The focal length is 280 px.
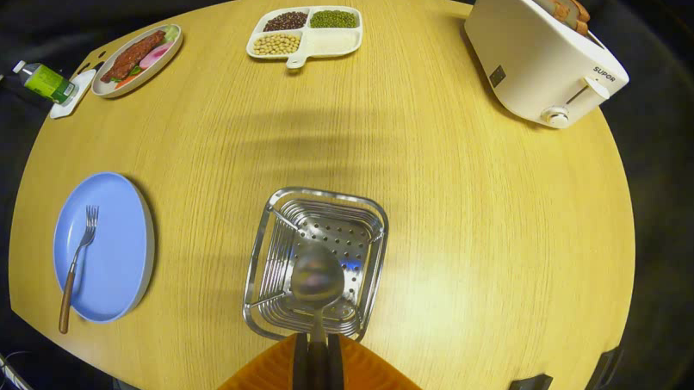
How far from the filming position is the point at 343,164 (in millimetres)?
289

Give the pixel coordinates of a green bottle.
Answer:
(47, 81)

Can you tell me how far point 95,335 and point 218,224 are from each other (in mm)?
292

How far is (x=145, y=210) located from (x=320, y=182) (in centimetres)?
19.9

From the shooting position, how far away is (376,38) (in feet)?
1.162

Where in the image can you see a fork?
[78,253]

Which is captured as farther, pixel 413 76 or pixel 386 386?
pixel 413 76

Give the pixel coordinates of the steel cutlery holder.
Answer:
[280,240]

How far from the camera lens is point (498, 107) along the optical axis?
30.7 cm

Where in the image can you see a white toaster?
[537, 55]

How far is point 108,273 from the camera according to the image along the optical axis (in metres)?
0.246

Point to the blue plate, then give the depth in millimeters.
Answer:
(116, 253), 254 millimeters

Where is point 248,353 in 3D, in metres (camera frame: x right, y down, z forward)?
(-0.098, 0.181, 0.229)

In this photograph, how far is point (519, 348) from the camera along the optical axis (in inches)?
8.60

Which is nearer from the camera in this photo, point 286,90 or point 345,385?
point 345,385

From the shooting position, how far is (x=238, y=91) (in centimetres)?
33.1

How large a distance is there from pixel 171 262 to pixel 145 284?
4.4cm

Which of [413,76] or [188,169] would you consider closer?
[188,169]

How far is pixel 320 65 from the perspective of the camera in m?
0.338

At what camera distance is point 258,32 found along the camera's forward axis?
35.8 centimetres

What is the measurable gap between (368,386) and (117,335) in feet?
1.193

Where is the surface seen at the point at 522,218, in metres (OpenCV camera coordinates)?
(0.190, 0.022, 0.263)
